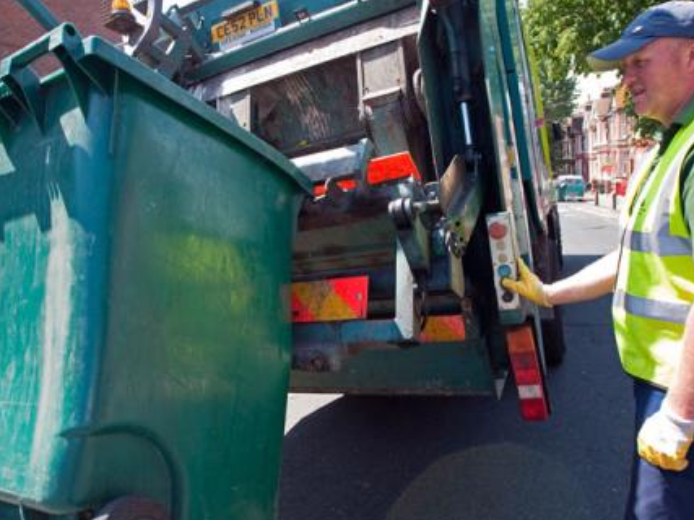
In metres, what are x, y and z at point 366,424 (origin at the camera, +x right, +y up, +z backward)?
(0.12, -1.08, -3.68)

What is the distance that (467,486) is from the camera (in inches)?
113

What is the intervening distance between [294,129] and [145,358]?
2.11m

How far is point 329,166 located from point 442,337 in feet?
2.88

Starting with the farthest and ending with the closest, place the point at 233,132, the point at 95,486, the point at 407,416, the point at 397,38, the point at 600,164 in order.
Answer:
the point at 600,164 > the point at 407,416 > the point at 397,38 > the point at 233,132 > the point at 95,486

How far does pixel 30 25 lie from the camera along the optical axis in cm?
1294

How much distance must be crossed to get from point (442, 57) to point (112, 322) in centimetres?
198

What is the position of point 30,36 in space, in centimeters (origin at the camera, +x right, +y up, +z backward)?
(-763, 538, -1290)

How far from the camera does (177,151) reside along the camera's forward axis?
5.30 feet

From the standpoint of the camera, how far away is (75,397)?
1338 mm

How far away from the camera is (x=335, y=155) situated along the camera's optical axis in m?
2.30

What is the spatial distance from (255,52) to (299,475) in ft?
8.29

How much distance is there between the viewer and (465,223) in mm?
2272

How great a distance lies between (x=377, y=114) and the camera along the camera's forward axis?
2.84m

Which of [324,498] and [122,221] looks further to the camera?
[324,498]

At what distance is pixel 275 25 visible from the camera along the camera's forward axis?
139 inches

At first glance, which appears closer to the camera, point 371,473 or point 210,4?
point 371,473

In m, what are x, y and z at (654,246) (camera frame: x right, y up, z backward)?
(0.85, 0.04, -1.57)

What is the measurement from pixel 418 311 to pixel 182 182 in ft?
3.37

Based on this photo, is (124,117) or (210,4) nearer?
(124,117)

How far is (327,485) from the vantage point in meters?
3.01

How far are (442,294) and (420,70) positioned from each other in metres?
1.07

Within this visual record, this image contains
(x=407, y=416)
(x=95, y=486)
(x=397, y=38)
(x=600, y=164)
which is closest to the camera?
(x=95, y=486)
